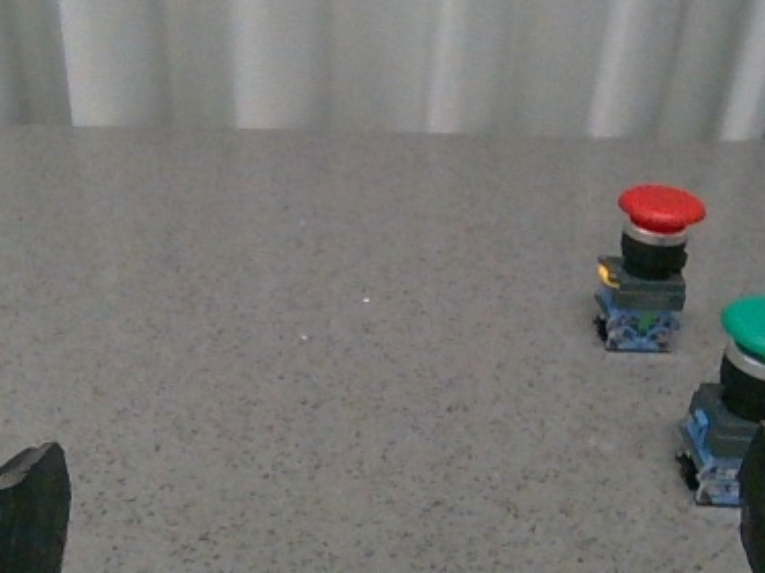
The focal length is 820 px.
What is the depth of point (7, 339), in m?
0.41
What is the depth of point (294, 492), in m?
0.31
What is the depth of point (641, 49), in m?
0.66
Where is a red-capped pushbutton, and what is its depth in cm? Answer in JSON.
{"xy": [664, 209], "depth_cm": 36.7}
